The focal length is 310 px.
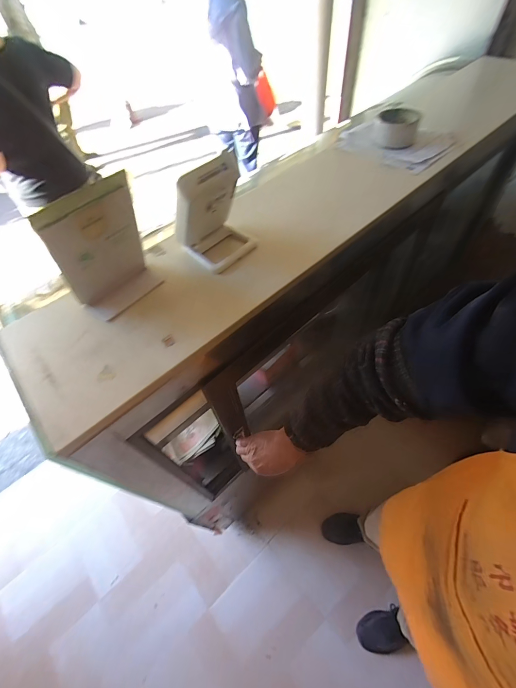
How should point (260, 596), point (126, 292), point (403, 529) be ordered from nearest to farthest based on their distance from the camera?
point (126, 292) → point (403, 529) → point (260, 596)

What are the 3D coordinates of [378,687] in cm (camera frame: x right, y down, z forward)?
(42.7, 121.9, 108.6)

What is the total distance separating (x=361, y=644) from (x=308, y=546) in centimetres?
34.4

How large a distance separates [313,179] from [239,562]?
55.69 inches

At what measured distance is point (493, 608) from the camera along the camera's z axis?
305 mm

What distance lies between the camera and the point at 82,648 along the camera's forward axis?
114.2cm

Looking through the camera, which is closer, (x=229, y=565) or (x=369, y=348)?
(x=369, y=348)

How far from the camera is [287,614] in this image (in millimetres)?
1189

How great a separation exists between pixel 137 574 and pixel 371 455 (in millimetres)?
1081

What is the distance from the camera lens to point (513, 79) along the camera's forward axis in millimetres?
927

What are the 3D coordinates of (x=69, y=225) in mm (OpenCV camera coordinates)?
(-205, -129, 333)

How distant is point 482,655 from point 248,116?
9.083ft

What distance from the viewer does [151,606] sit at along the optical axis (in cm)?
119.4

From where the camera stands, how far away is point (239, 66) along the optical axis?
1961 mm

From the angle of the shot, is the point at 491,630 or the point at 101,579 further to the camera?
the point at 101,579

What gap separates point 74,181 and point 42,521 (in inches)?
65.10

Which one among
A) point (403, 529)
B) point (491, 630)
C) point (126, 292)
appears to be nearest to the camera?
point (491, 630)

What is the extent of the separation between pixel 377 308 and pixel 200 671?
1464 millimetres

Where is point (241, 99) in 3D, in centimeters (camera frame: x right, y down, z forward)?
(-11.2, -168.4, 210.8)

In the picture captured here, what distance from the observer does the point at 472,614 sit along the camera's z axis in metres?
0.341

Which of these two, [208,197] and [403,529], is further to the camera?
[403,529]

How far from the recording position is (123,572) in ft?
4.110

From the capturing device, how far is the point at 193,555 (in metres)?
1.294
